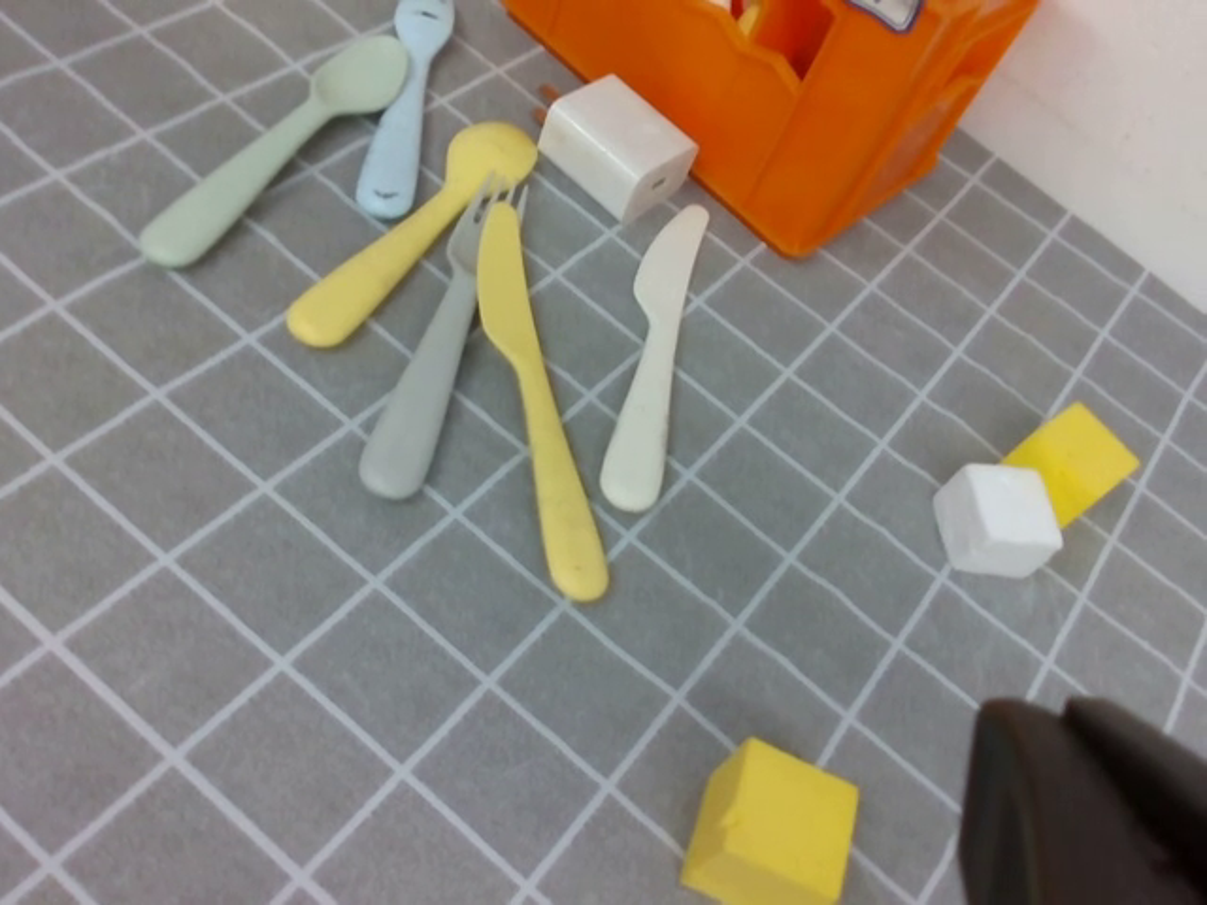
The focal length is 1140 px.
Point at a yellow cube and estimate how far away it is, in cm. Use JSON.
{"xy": [774, 834], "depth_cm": 32.3}
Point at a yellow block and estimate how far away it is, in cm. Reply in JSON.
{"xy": [1075, 451], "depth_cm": 45.6}
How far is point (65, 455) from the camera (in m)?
0.36
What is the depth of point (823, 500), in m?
0.45
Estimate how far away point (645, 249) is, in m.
0.50
